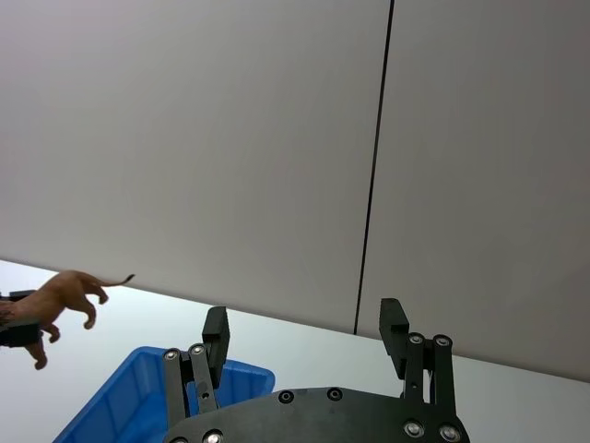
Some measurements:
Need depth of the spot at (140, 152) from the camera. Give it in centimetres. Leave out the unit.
55.9
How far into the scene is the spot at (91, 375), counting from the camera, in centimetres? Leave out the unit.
49.5
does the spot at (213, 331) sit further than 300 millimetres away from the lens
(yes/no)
no
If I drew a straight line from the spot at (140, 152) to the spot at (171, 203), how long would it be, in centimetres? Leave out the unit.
9.1
